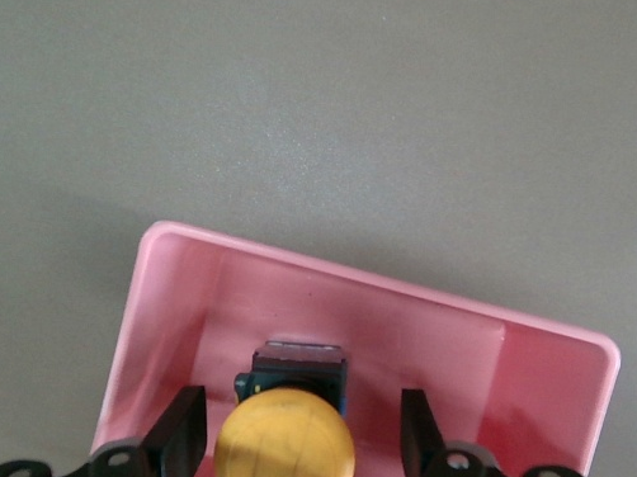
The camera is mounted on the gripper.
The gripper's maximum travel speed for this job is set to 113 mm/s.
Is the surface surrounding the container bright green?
No, it is grey.
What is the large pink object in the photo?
It is an open rectangular bin or tray.
Identify the one closer to the camera: the spot at (284, 457) or point (258, 24). Tell me briefly.
The spot at (284, 457) is in front.
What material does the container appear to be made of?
Apparently plastic.
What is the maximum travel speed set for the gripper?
The maximum travel speed is set to 113 mm/s.
Estimate how far point (251, 234) lies from the spot at (284, 457) in the physical scene. Tell me briefly.
roughly 103 millimeters
